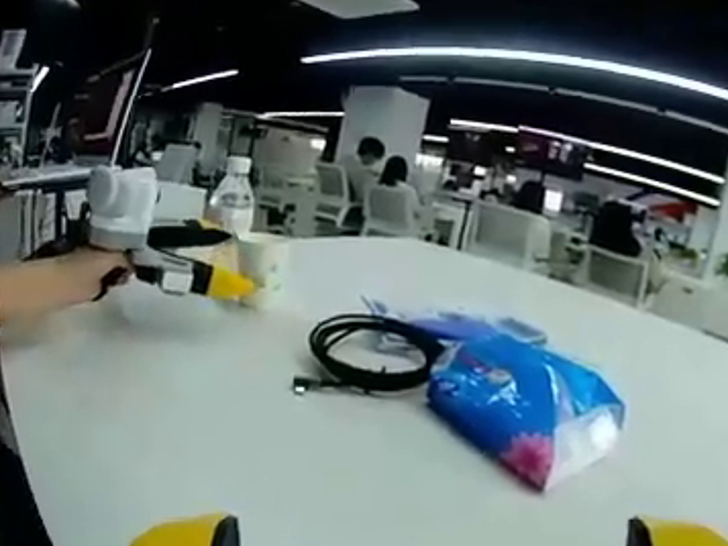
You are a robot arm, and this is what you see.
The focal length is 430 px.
When the surface at 529,43 and the surface at 669,343 are compared by distance to the camera, the closer is the surface at 669,343.
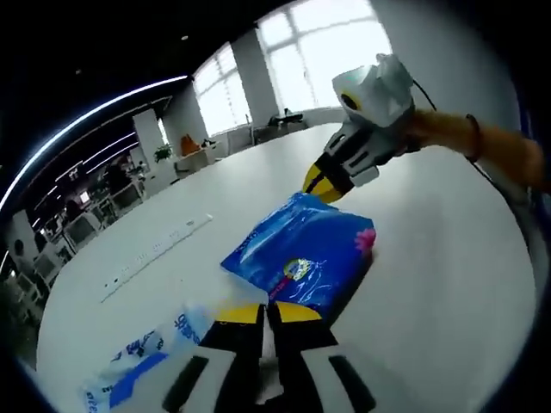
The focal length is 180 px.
When the surface at 371,95 and the surface at 317,156 are compared by distance to the camera, the closer is the surface at 371,95.
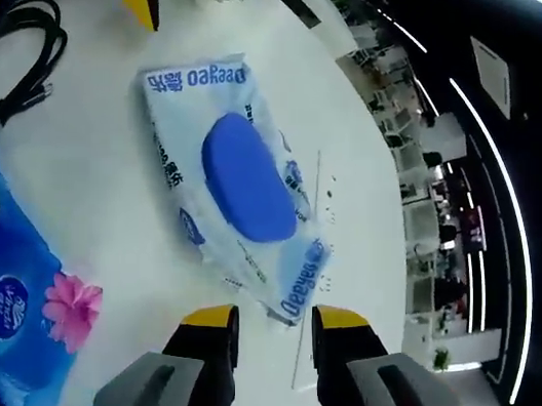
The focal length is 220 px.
When the surface at 427,158 and the surface at 295,344 are compared by distance to the camera, the closer is the surface at 295,344.
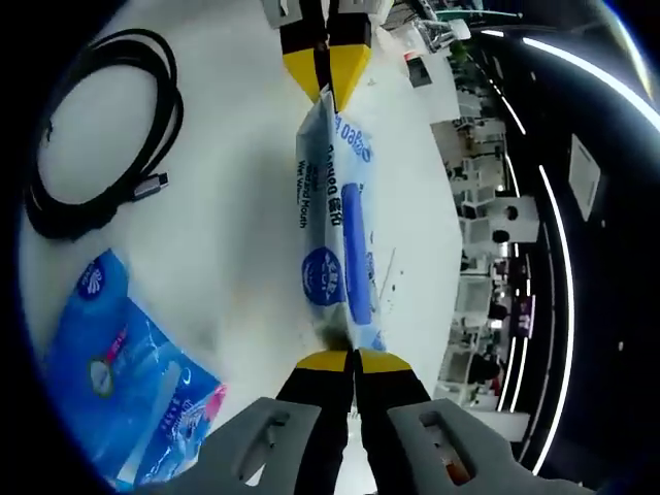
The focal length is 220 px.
When the surface at 443,238 and the surface at 352,206 are compared by distance to the camera, the closer is the surface at 352,206.
